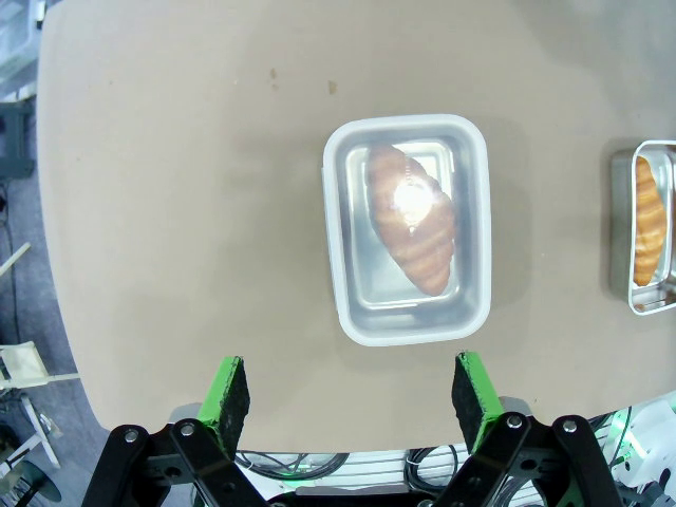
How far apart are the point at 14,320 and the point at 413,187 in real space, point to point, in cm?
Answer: 200.5
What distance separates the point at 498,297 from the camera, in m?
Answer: 0.376
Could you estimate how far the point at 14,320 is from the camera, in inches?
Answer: 54.7
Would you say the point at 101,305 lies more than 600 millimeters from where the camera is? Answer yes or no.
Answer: No.
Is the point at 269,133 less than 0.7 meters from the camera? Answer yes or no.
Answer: Yes.
